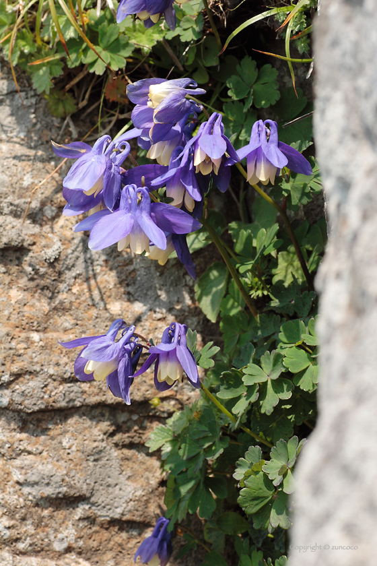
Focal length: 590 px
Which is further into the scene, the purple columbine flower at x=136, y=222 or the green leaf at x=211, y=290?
the green leaf
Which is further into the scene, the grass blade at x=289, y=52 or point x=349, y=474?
the grass blade at x=289, y=52
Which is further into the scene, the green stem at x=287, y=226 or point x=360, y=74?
the green stem at x=287, y=226
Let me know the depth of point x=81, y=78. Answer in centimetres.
36.6 centimeters
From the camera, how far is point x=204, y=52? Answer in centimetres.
34.6 centimeters
